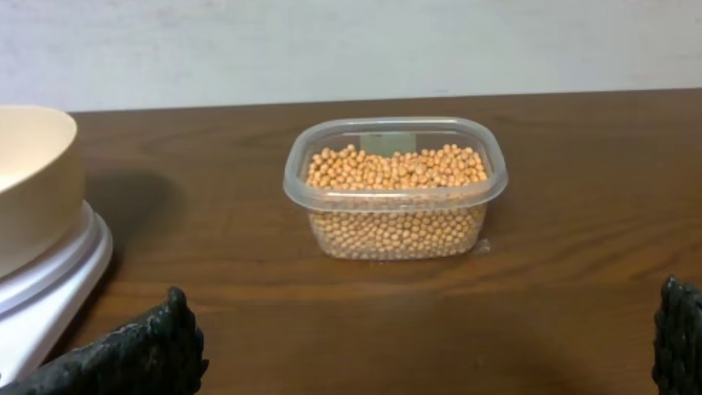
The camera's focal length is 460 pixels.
Along the approach direction, how far must the gripper still advance to reach the white scale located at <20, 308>? [cm] Tell me briefly. Answer: Estimated 14.6 centimetres.
For the bowl located at <12, 197>, what's the left/right correction for the gripper? [cm] Answer in a sentence. Answer: My estimate is 22.7 centimetres left.
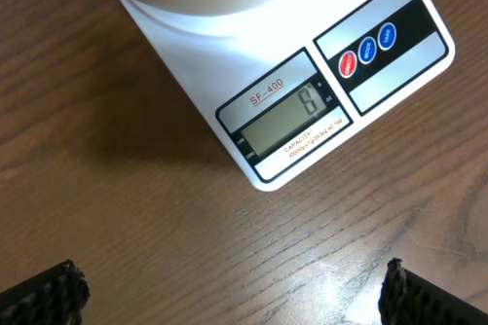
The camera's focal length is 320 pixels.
Along the approach direction, how far must the gripper still advance to reach the display? [cm] Tell me briefly. Answer: Estimated 12.1 centimetres.
For the display, what's the left/right correction for the gripper? [cm] Answer in a sentence. Answer: My estimate is 4.1 centimetres right.
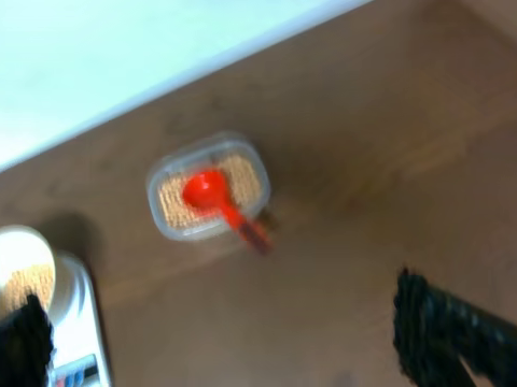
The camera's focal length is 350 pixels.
Along the approach direction, how far must the gripper still advance to reach the scale located at <79, 370>? [cm] Tell me briefly. Answer: Estimated 24.1 centimetres.
For the scoop located at <206, 195>, what's the left/right correction for the gripper? [cm] Answer in a sentence. Answer: My estimate is 0.6 centimetres left.
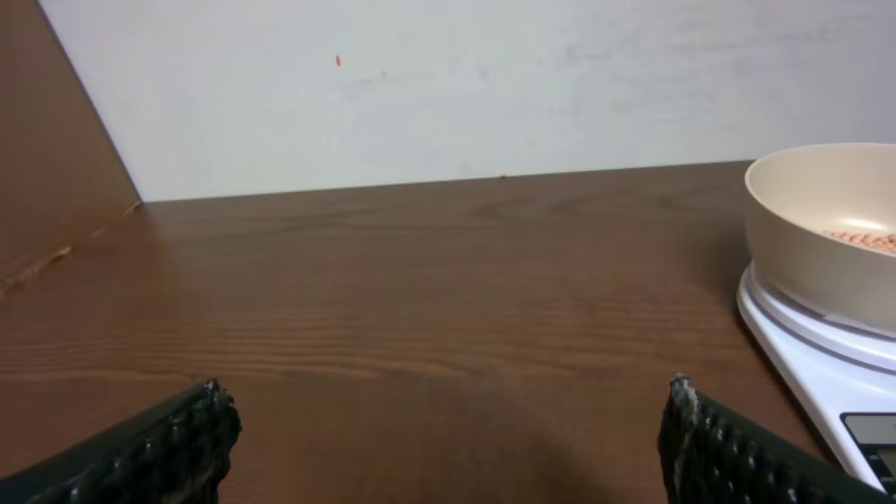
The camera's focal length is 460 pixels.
Along the approach direction, how far must the gripper still advance to reach the bowl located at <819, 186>? [cm] Tell me briefly. Answer: Estimated 25.7 centimetres.
For the bowl, what's the left/right correction for the gripper? [cm] Answer in a sentence. Answer: My estimate is 27.8 centimetres right.
